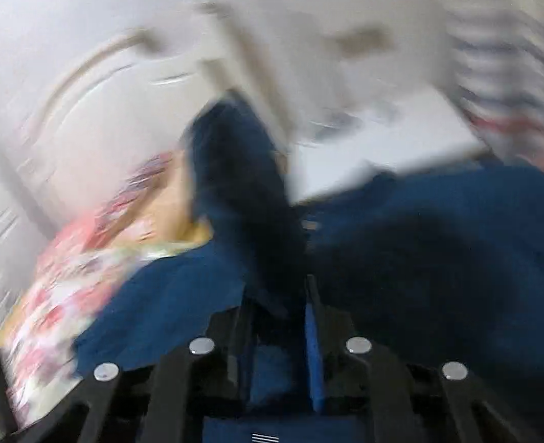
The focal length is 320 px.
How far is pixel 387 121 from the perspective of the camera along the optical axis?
78.5cm

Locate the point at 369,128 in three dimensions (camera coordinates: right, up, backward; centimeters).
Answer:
(26.6, 25.2, -80.5)

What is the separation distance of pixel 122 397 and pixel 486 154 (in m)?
0.73

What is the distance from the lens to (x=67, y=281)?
48.7cm

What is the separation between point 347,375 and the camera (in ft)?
0.24

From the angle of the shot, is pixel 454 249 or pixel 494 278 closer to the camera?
pixel 494 278

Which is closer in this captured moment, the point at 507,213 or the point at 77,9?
the point at 507,213

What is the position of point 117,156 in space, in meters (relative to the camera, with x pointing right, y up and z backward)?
(-0.689, 0.281, -1.264)

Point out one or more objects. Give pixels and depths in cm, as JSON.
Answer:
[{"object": "white bedside table", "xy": [385, 143], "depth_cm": 70.7}, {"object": "jacket", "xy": [462, 271], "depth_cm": 18.8}]

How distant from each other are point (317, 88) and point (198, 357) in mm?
990

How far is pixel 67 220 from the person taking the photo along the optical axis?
169.7 centimetres

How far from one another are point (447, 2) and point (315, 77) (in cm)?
49.5

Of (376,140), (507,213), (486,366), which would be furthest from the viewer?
(376,140)

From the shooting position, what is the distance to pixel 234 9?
820 millimetres

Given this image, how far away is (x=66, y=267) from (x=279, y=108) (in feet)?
2.63

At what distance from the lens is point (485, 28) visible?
44.4 centimetres

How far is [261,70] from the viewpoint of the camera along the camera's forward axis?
3.087ft

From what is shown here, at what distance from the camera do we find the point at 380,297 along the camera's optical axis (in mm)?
204
